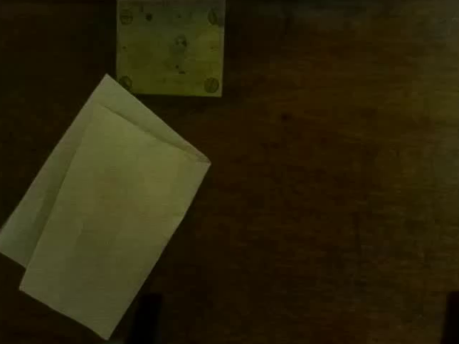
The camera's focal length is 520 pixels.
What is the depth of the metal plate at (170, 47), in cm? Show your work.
True span ≈ 7.9 cm
Opposite edges: (116, 45), (224, 47)
Apparent span = sqrt((224 - 116)^2 + (47 - 45)^2) = 108 px
Depth = focal length * true span / apparent span = 520 * 7.9 / 108 = 38.0 cm
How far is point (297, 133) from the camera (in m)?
0.37
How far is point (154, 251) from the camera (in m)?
0.40
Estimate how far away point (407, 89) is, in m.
0.35
